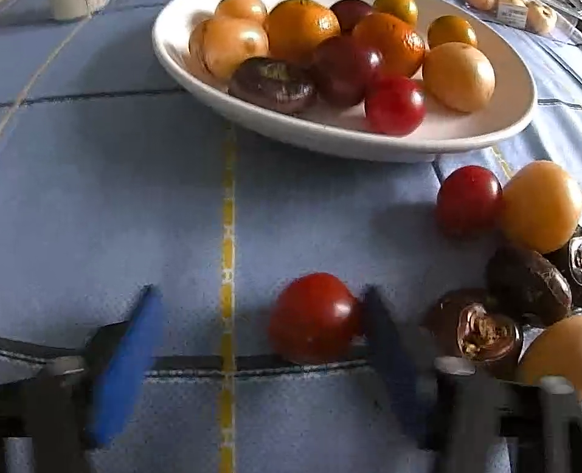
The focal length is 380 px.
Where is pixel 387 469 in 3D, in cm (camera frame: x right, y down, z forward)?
(3.4, 8.0, 10.7)

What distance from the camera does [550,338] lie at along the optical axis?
4.12 inches

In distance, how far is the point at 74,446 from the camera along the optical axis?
0.050 metres

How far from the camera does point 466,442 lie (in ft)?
0.183

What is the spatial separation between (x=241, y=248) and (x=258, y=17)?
16.8 centimetres

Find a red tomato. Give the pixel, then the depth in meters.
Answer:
(467,200), 0.146 meters

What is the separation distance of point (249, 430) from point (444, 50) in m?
0.214

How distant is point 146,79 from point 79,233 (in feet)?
0.406

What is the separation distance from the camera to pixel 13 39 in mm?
256

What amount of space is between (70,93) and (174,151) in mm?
104

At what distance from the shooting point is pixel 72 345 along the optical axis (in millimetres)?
120

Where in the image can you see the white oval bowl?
(474,138)

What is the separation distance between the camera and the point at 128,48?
0.243m

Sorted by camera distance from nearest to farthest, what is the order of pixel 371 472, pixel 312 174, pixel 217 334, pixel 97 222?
pixel 371 472 < pixel 217 334 < pixel 97 222 < pixel 312 174

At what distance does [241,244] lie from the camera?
0.153m

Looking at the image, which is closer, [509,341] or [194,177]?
[509,341]

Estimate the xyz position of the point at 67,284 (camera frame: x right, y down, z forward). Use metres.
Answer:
(-0.091, 0.022, 0.134)

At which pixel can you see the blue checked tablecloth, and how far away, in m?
(48, 177), 0.164 m

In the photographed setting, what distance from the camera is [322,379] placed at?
0.410 feet

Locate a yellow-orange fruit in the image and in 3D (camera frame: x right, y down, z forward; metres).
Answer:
(542,206), at (0.107, -0.010, 0.132)

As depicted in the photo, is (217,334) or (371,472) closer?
(371,472)
